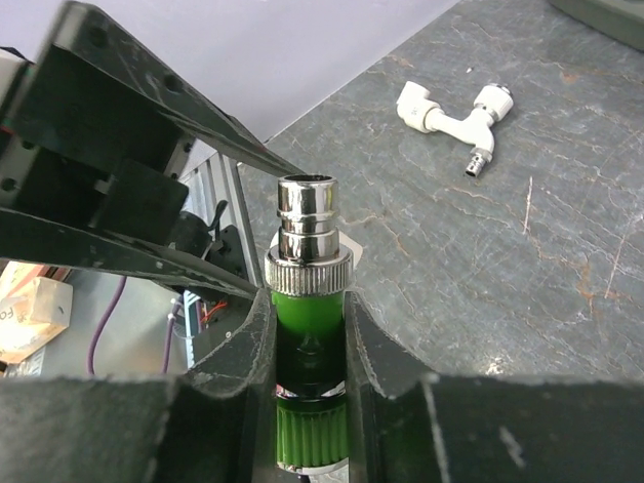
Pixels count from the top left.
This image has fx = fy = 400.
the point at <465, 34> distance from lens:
22 inches.
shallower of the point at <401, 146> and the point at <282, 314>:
The point at <282, 314>.
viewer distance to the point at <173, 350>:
22 inches.
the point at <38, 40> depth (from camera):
22 inches.
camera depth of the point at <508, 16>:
21 inches.
